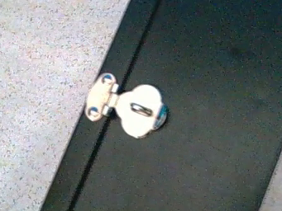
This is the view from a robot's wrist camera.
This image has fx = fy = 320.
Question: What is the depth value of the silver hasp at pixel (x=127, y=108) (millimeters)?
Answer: 144 mm

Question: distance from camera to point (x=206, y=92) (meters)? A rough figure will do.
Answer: 0.14 m

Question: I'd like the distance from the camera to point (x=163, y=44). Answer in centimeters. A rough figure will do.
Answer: 15 cm

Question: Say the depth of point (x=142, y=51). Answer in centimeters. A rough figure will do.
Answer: 15 cm

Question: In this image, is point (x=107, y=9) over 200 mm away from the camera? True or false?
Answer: True

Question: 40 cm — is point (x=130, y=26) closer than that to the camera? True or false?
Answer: True

